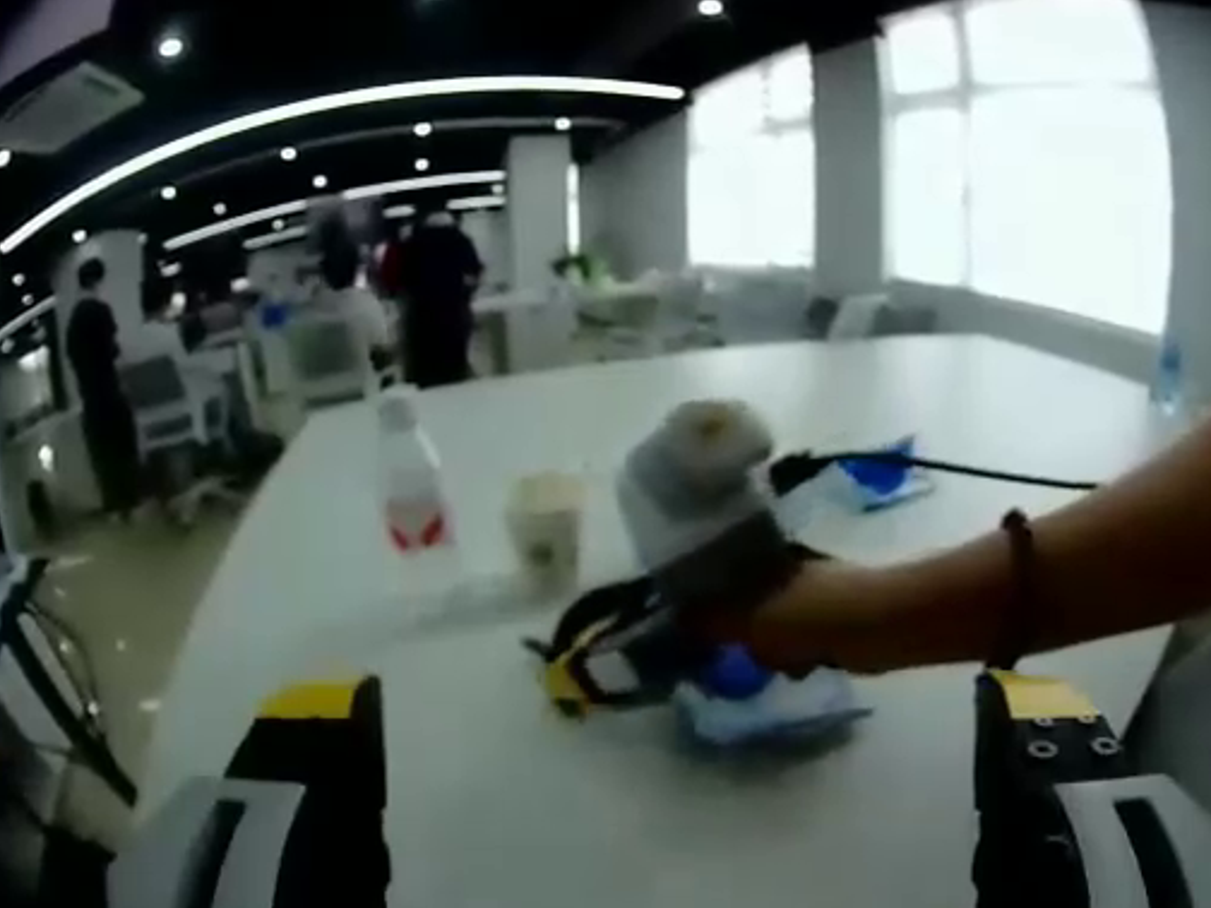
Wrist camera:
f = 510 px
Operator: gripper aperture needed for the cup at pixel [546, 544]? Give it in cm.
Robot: 5.3
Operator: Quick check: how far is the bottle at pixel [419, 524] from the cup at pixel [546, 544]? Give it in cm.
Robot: 9.6
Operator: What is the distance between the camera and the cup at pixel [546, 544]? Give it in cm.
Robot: 36.9
